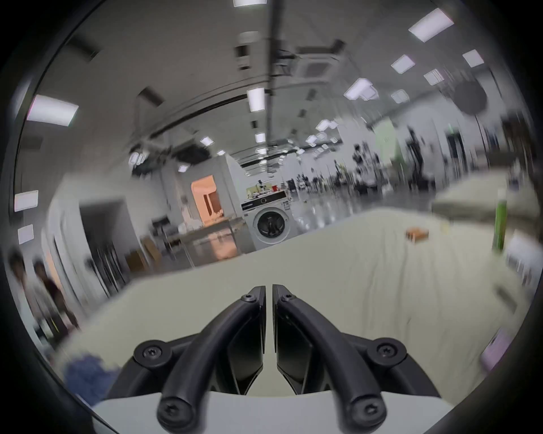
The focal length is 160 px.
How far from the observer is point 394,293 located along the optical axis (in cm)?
26.9

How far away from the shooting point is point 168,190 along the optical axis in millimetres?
5805

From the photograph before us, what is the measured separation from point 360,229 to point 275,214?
1.471 meters

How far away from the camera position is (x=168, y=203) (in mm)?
5883

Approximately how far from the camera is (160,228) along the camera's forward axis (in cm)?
492.2

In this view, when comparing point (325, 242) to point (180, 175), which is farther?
point (180, 175)

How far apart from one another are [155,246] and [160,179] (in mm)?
3074

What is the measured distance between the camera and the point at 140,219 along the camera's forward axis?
14.519ft

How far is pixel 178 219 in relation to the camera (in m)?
5.990

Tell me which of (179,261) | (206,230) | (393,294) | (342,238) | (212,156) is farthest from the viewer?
(212,156)

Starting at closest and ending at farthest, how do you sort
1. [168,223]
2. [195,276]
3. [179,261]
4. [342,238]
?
[342,238]
[195,276]
[179,261]
[168,223]

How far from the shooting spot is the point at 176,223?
19.684 ft

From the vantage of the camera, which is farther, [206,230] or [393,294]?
[206,230]

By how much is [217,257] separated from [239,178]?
4.456 metres

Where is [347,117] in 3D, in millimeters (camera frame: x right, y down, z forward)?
(2863, -3805, 4911)

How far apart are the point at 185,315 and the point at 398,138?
555.2 cm

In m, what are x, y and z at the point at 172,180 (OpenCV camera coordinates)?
(-4.132, -1.544, 5.765)

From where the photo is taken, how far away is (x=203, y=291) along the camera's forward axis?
0.640 meters

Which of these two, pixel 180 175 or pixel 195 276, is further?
pixel 180 175

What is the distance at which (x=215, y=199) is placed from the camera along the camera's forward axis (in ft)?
21.658

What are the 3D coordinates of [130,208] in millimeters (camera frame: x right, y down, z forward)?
(-4748, -298, 4038)

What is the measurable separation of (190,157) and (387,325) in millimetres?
6652

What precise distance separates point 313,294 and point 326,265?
0.468 ft
